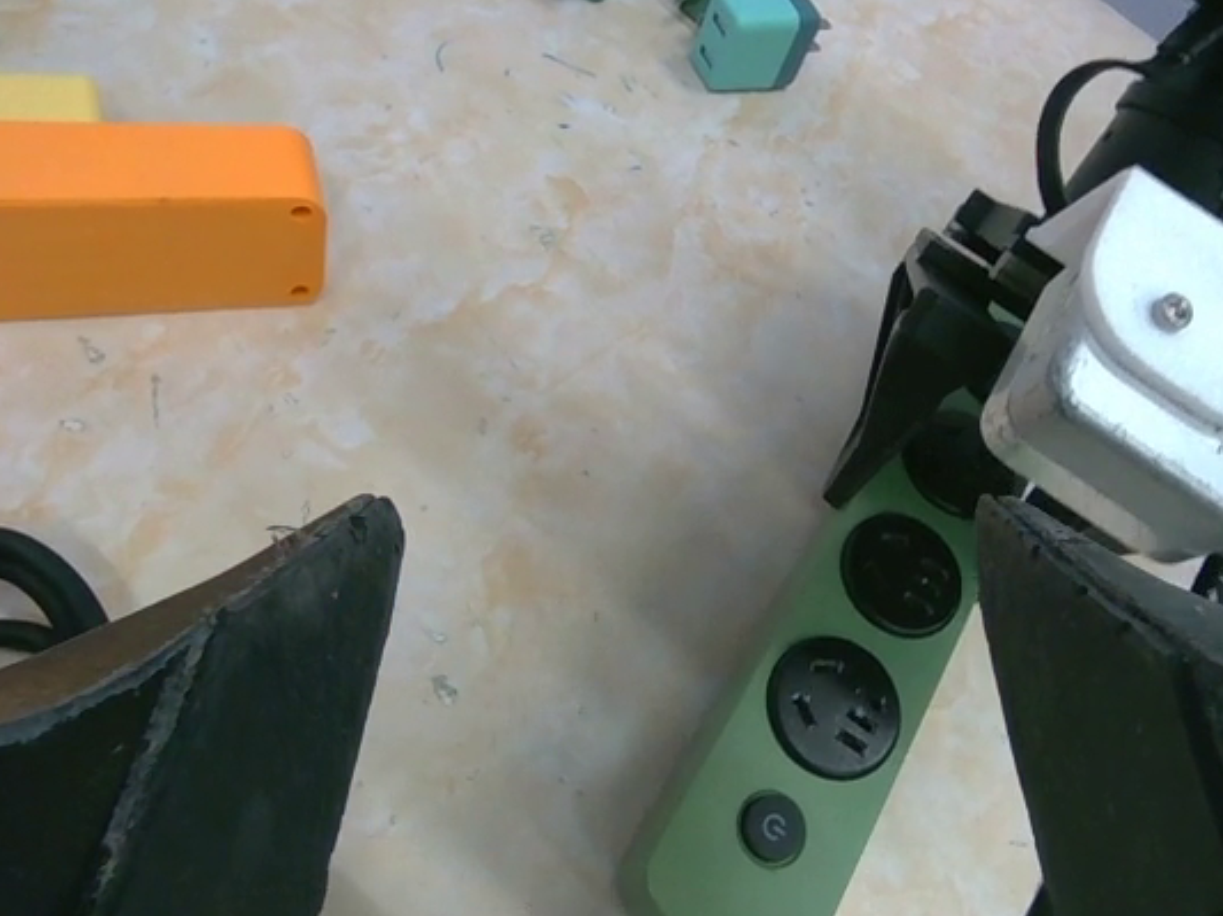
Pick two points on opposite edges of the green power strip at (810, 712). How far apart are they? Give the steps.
Physical size ≈ 4.8 cm
Endpoints: (739, 677), (903, 759)
Apparent size = √((903 − 739)² + (759 − 677)²) = 183 px
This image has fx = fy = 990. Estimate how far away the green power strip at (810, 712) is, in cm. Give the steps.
Distance = focal length × physical size / apparent size = 990 × 4.8 / 183 = 26.0 cm
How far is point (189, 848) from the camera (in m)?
0.09
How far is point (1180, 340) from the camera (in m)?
0.14
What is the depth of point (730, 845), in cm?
24.2
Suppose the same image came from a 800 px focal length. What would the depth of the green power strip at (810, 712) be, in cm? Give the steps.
Distance = focal length × physical size / apparent size = 800 × 4.8 / 183 = 21.0 cm
